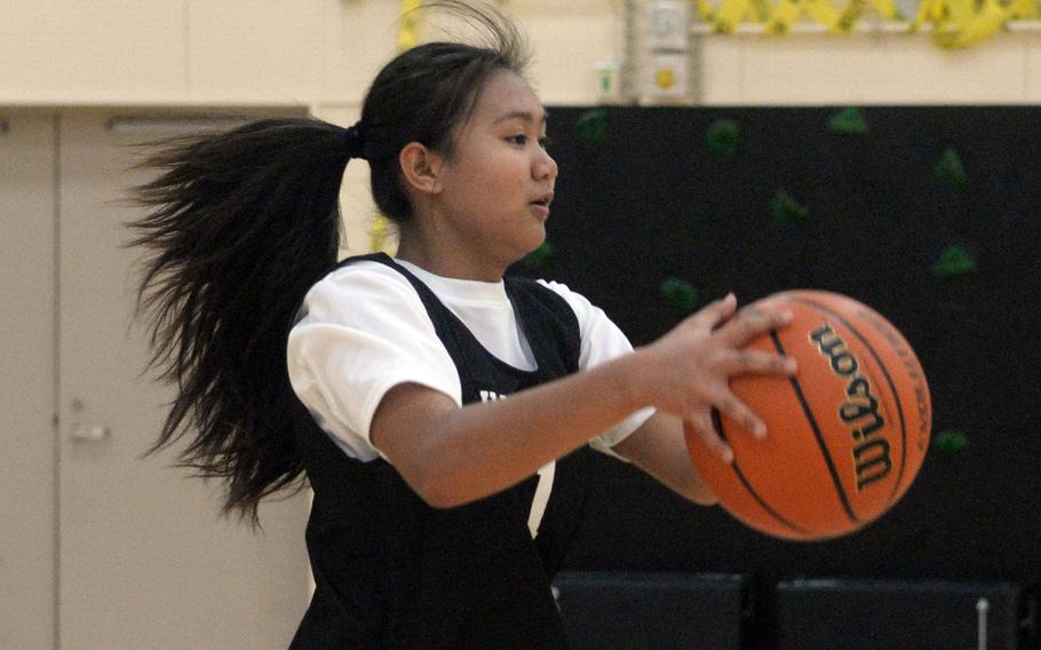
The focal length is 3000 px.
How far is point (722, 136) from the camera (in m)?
9.91
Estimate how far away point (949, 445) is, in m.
9.83
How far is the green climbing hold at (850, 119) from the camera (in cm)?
978.9
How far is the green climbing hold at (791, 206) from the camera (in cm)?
991.4
